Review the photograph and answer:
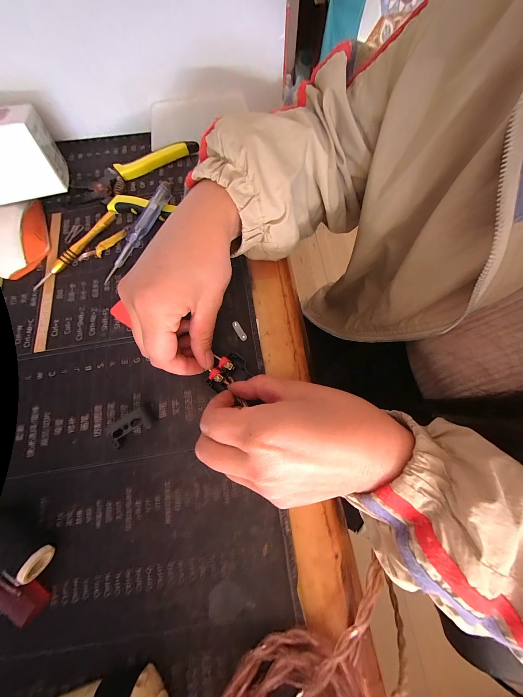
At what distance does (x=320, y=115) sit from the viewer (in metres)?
0.222

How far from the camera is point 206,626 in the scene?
0.167m

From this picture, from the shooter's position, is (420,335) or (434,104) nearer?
(434,104)

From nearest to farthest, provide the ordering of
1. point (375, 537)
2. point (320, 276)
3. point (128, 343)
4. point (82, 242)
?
point (375, 537) → point (128, 343) → point (82, 242) → point (320, 276)

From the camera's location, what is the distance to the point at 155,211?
0.249m

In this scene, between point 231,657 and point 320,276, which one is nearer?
point 231,657

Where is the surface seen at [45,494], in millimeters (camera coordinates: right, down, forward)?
(-176, 119, 191)

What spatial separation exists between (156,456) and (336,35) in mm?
1645

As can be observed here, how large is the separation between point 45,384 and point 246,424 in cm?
21.1

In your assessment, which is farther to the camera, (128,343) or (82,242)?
(82,242)

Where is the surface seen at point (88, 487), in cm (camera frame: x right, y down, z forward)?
(-14.1, 11.4, 19.2)

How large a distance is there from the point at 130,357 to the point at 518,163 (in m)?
0.301

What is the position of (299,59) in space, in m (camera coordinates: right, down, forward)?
(0.196, -1.469, 1.191)

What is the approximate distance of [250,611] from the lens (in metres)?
0.167

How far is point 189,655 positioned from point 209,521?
3.15 inches

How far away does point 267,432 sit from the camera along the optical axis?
126 millimetres

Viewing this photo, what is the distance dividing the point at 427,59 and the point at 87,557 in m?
0.430

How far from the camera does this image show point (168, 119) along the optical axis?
28.7 centimetres

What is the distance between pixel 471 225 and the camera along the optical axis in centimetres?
17.5

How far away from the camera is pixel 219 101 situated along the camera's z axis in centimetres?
27.4

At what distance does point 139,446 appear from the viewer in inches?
7.90

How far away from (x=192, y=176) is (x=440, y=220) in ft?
0.649

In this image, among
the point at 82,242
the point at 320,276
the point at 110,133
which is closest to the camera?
the point at 82,242
